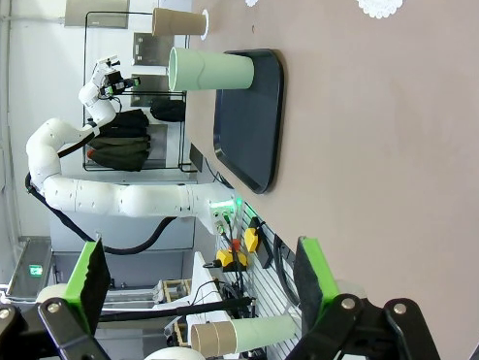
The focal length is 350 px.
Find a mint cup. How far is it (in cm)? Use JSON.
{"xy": [195, 70], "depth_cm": 63.4}
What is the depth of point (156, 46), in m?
4.314
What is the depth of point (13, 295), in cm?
368.6
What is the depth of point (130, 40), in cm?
421.5
